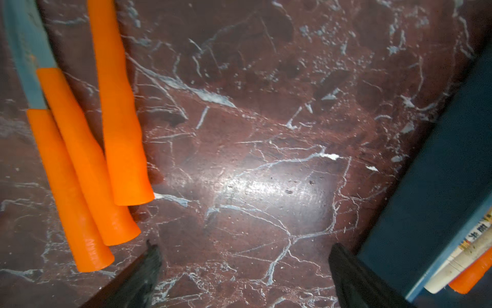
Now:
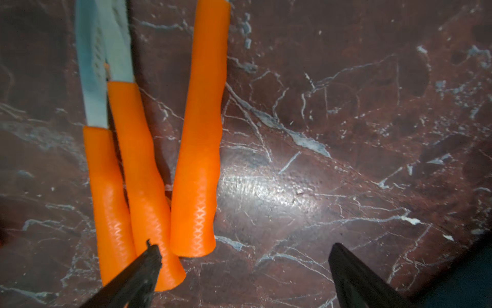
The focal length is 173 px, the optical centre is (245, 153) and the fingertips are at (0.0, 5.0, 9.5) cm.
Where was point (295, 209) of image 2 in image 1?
[221, 158]
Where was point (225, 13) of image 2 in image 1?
[108, 1]
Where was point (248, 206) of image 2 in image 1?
[180, 162]
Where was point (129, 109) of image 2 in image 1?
[56, 88]
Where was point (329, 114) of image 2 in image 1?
[221, 70]
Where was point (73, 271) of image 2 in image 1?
[50, 245]
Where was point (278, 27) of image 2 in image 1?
[157, 7]
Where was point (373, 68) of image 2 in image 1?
[243, 26]
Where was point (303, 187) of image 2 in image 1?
[222, 137]
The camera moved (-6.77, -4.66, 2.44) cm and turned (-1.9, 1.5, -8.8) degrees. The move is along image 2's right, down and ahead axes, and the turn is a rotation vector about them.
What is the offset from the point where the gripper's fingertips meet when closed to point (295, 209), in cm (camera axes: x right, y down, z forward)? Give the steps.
Same point in image 1: (221, 158)
Lens distortion: small
Corrected for the turn = (221, 158) rotated by (1.9, -1.5, 8.8) degrees = (216, 148)
Disparity in x = 216 − 295 = -79 px
Pixels from centre = 216 − 245 = -29 px
Depth = (focal length × move right − pixels from centre × move ahead) ÷ disparity = (173 × (-6.77) − (-29) × 2.44) ÷ (-79) = (-1171.21 − (-70.76)) ÷ (-79) = -1100.45 ÷ (-79) = 13.9 cm
Right of the camera ≈ 4.0 cm
Down from the camera ≈ 4.2 cm
From the fingertips = (right, down, depth) − fingertips = (4.0, 4.2, 13.9) − (0.0, 5.0, 9.5) = (4.0, -0.8, 4.4) cm
Is that point where the fingertips would close? no
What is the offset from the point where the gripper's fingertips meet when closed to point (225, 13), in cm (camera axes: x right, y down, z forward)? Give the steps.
Same point in image 1: (108, 1)
Lens distortion: small
Corrected for the turn = (108, 1) rotated by (1.9, -1.5, 8.8) degrees = (123, -34)
Disparity in x = 123 − 225 = -102 px
Pixels from centre = 123 − 245 = -122 px
Depth = (focal length × move right − pixels from centre × move ahead) ÷ disparity = (173 × (-6.77) − (-122) × 2.44) ÷ (-102) = (-1171.21 − (-297.68)) ÷ (-102) = -873.53 ÷ (-102) = 8.6 cm
Right of the camera ≈ -1.0 cm
Down from the camera ≈ -6.5 cm
From the fingertips = (right, down, depth) − fingertips = (-1.0, -6.5, 8.6) − (0.0, 5.0, 9.5) = (-1.0, -11.5, -0.9) cm
Is that point where the fingertips would close? no
